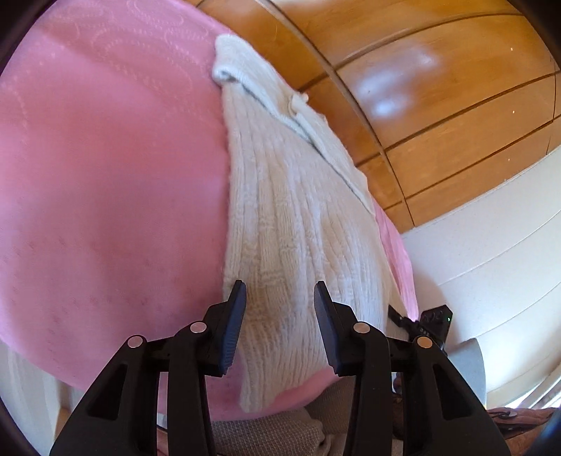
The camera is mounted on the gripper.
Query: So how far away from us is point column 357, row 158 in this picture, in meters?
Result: 0.758 m
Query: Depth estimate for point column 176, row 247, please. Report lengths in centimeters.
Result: 10.8 cm
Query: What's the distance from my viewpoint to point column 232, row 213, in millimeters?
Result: 138 mm
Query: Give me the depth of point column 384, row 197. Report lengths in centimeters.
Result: 96.0 cm
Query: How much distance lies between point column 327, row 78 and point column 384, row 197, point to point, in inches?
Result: 25.5 in
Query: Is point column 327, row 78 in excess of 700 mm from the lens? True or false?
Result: False
